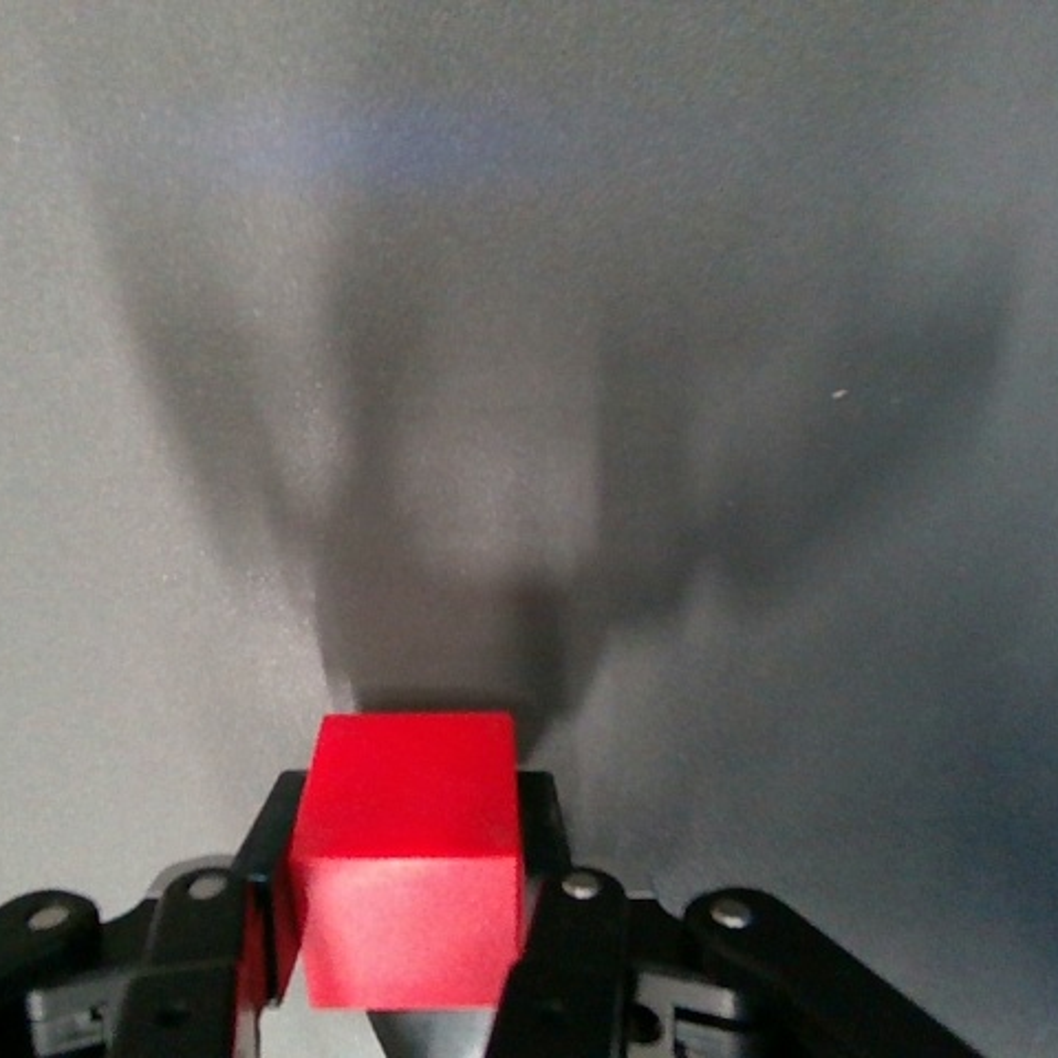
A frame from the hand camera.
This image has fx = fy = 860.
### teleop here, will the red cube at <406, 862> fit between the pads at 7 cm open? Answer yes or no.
yes

